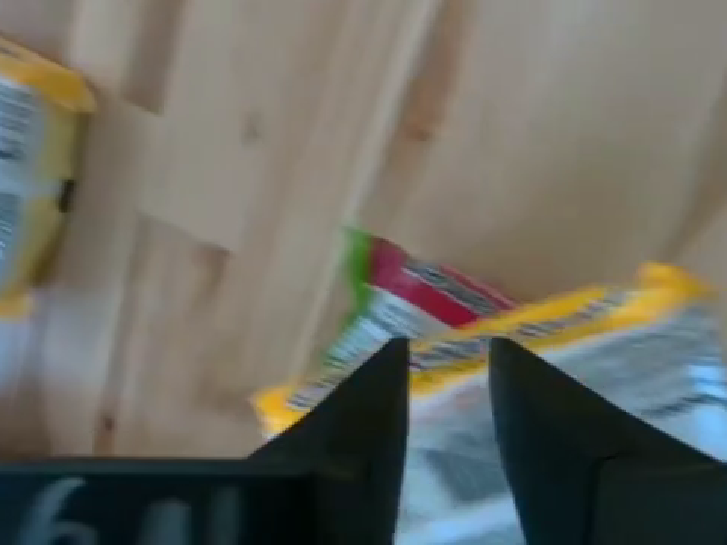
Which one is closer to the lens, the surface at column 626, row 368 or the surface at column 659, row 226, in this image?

the surface at column 626, row 368

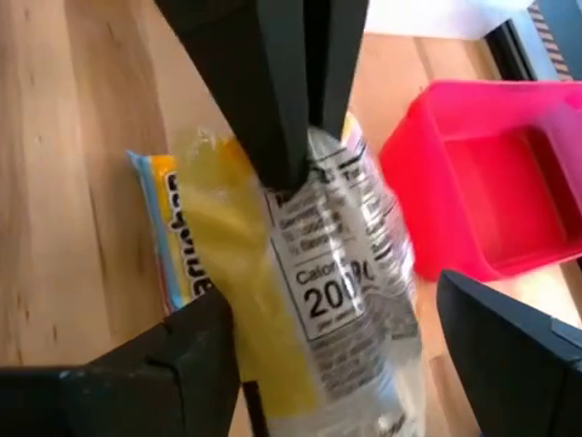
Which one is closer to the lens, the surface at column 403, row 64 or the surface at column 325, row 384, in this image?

the surface at column 325, row 384

